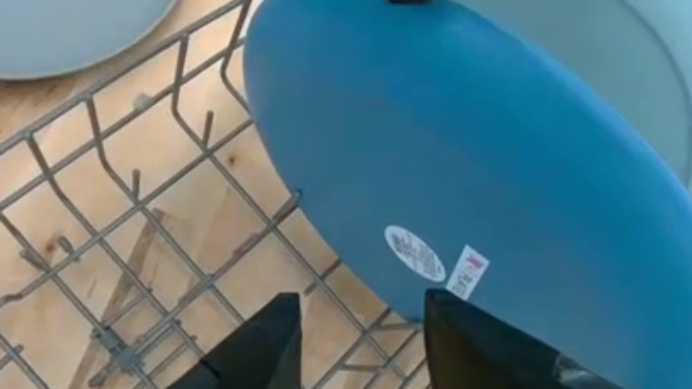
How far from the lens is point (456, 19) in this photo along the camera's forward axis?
16.9cm

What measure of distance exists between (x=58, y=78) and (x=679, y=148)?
40.0 cm

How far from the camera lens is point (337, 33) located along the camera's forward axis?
0.646 feet

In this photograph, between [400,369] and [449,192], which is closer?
[449,192]

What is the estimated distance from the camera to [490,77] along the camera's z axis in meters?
0.168

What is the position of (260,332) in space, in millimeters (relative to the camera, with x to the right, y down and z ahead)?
(-13, 21, 82)

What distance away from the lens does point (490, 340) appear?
0.081 metres

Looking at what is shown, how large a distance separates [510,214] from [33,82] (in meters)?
0.365

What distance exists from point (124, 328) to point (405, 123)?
0.863 feet

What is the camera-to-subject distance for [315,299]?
0.411 metres

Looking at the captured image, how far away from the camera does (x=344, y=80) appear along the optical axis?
20.8cm

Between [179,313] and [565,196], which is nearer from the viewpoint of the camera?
[565,196]

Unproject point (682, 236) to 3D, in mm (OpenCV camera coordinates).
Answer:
(97, 12, 164)

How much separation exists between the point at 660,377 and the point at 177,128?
0.347 metres

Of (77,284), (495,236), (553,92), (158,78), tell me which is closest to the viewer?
(553,92)

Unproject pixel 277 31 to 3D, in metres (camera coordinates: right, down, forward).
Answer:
(-0.028, -0.066, 0.223)

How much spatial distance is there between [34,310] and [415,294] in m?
0.250

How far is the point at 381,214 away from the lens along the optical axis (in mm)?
253

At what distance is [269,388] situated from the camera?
0.227 ft

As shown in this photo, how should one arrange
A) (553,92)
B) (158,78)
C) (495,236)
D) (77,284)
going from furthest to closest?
(158,78), (77,284), (495,236), (553,92)

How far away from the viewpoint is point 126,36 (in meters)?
0.418

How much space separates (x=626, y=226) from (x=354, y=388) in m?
0.278

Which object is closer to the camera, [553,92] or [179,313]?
[553,92]
